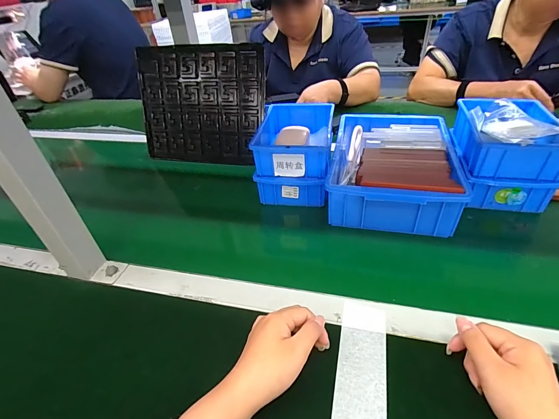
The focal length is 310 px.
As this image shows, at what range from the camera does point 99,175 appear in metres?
1.74

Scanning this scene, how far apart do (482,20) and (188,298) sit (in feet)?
3.46

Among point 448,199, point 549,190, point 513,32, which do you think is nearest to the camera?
point 448,199

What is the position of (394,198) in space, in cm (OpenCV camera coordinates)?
(16.9, -1.6, 45.5)

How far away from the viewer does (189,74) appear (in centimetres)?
68.2

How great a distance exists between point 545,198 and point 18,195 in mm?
744

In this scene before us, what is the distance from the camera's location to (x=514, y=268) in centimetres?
53.0

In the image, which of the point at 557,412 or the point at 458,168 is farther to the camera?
the point at 458,168

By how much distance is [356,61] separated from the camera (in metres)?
1.00

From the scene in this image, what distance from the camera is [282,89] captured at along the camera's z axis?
1038 mm

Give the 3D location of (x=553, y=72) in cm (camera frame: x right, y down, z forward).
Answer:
(76.4, -38.3, 86.7)

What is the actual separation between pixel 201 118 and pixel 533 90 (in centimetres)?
75.2

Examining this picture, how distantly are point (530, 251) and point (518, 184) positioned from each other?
0.399ft

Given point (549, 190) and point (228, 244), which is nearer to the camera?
point (549, 190)

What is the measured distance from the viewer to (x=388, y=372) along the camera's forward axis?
1.072 ft

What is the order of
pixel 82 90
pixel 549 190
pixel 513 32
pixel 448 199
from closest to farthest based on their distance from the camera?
pixel 448 199, pixel 549 190, pixel 513 32, pixel 82 90

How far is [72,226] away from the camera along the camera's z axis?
1.412ft

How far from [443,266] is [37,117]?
1296mm

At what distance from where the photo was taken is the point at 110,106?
3.828ft

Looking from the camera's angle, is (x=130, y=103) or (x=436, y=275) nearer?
(x=436, y=275)

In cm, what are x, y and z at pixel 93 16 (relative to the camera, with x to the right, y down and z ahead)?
(-71.4, -74.5, 119.3)

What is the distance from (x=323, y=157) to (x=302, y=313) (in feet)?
0.88

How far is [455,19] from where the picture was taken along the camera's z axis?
35.06 inches
